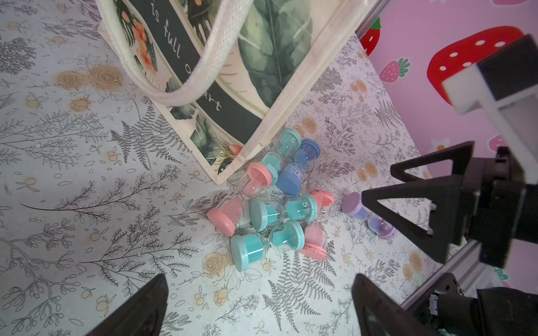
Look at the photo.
left or right of the gripper, the bag handle near [232, 12]?
Left, that's it.
find the forward offset of the bag handle near [232, 12] from the fingertips along the approach axis
Round it.
It's 0.07 metres.
